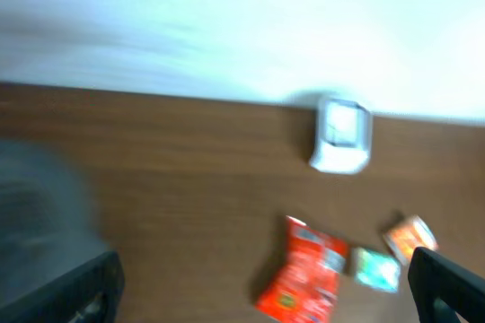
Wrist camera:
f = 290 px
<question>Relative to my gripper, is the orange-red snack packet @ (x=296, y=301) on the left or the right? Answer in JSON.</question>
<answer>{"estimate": "right"}</answer>
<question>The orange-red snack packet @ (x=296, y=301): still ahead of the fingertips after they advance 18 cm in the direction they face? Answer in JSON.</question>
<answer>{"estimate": true}</answer>
